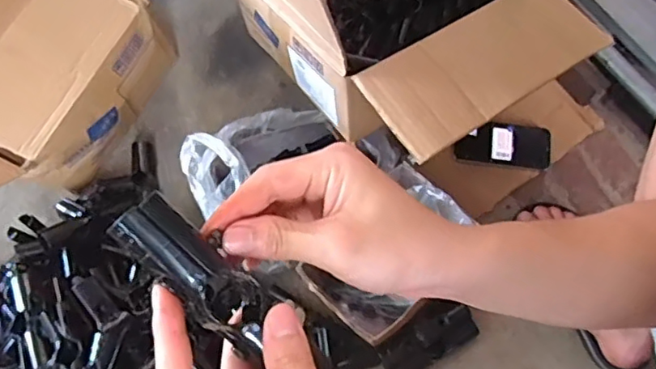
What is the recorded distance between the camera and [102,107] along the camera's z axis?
85.6 centimetres

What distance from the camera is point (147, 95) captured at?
937 millimetres

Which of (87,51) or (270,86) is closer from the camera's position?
(87,51)

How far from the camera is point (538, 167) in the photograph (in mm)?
842

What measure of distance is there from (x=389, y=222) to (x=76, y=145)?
660 millimetres

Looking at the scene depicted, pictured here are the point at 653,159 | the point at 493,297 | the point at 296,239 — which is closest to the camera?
the point at 296,239

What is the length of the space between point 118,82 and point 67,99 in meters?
0.07

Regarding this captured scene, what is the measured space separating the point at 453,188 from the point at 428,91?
217mm

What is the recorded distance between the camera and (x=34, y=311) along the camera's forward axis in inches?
27.97

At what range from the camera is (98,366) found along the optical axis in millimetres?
629

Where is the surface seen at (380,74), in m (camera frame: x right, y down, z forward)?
(0.062, -0.129, 0.676)

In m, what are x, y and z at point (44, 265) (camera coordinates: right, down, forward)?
(-0.376, 0.108, 0.797)

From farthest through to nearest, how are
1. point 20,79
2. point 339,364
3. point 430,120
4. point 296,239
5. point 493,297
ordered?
1. point 20,79
2. point 339,364
3. point 430,120
4. point 493,297
5. point 296,239

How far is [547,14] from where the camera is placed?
0.73 m

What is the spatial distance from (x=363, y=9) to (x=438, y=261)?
54.9 cm

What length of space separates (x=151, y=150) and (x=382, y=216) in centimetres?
68.5

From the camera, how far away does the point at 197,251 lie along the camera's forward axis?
29.3 centimetres

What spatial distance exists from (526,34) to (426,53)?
5.33 inches

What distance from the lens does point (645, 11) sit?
0.85 m

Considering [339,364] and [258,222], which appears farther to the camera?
[339,364]

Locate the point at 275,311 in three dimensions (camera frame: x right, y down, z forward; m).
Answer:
(-0.026, 0.064, 0.287)

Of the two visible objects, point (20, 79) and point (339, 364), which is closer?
point (339, 364)

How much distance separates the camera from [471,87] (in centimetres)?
66.7
